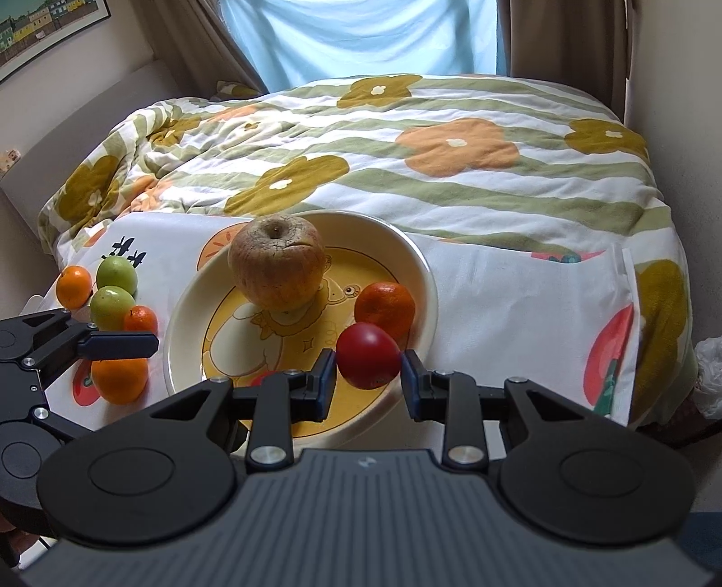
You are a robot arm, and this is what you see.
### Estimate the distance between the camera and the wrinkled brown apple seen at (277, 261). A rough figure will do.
Its depth is about 21 centimeters.

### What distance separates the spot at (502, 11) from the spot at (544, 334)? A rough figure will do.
I'd say 131 centimeters.

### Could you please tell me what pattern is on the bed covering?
Large flowers and green stripes

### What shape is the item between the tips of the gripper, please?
It is round, like a ball.

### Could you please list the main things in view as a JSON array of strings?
["wrinkled apple", "small red fruit", "orange fruits", "green fruits", "bowl", "white printed cloth", "bed with quilt", "curtains", "framed picture", "black gripper"]

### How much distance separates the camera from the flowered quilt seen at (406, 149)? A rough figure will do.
Its depth is about 72 centimeters.

